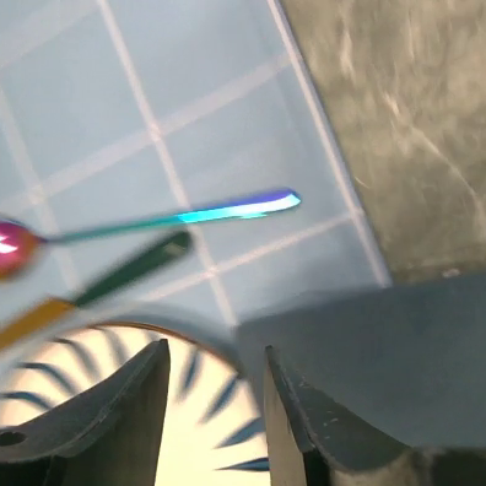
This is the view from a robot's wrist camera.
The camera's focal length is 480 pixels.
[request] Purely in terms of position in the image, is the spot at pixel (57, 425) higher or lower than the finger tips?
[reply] Lower.
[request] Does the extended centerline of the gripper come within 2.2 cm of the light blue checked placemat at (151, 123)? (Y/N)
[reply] N.
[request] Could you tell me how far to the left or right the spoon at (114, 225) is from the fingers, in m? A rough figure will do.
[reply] 0.06 m to the left.
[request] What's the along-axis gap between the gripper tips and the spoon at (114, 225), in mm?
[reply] 125 mm.
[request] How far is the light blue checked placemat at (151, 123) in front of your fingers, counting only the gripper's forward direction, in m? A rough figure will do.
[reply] 0.16 m.
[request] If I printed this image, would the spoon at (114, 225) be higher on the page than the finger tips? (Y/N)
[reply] Y.
